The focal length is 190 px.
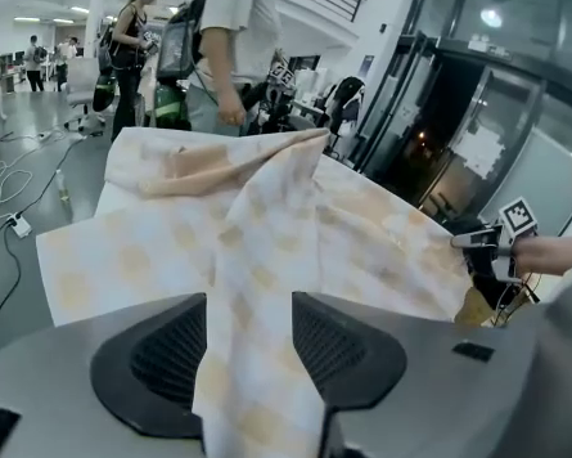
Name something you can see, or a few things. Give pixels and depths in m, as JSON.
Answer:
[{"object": "tablecloth", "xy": [256, 221], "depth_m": 0.257}]

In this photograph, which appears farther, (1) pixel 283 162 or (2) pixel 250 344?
(1) pixel 283 162

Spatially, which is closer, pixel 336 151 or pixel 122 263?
pixel 122 263

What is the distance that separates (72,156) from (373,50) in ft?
15.589

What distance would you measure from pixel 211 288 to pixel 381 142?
10.330ft

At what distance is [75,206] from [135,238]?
1322 millimetres

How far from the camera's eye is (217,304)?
0.588 ft

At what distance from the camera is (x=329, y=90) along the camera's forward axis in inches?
129.00

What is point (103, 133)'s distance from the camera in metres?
1.425

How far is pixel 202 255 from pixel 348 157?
411.4cm

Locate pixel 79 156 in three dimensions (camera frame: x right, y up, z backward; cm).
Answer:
(-183.3, 60.4, -106.6)

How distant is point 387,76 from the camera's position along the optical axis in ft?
9.264

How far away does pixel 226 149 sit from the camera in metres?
0.295

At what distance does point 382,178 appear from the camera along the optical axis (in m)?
3.172

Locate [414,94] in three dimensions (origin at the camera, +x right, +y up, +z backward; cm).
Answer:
(197.9, 187.0, -226.0)

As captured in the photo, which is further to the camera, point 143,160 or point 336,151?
point 336,151

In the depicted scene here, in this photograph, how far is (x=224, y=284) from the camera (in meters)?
0.196

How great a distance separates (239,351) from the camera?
0.157 m
